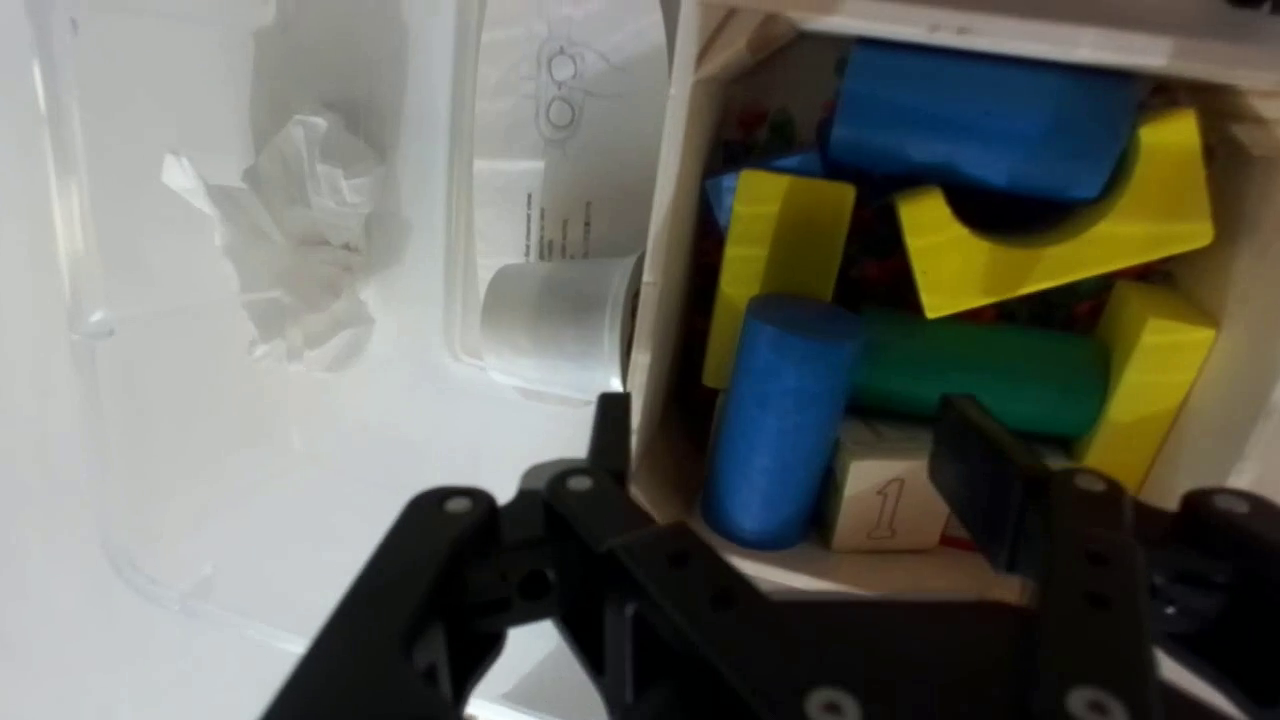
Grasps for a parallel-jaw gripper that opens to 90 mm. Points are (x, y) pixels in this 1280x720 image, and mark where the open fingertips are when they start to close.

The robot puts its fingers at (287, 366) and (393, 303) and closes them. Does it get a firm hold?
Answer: Yes

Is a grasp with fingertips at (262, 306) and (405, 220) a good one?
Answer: Yes

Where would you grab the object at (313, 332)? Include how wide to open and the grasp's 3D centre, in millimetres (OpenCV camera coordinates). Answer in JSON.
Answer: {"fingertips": [[267, 101], [369, 254]], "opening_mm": 58, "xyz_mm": [-108, -61, 244]}

